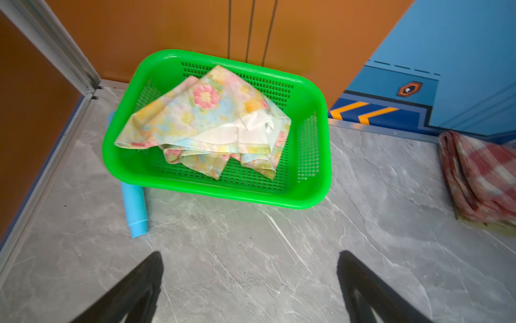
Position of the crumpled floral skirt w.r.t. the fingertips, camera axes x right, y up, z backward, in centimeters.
(-8.9, 12.1, -26.5)
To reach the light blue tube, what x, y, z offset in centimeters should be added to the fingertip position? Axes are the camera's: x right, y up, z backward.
(-20.0, -3.1, -21.7)
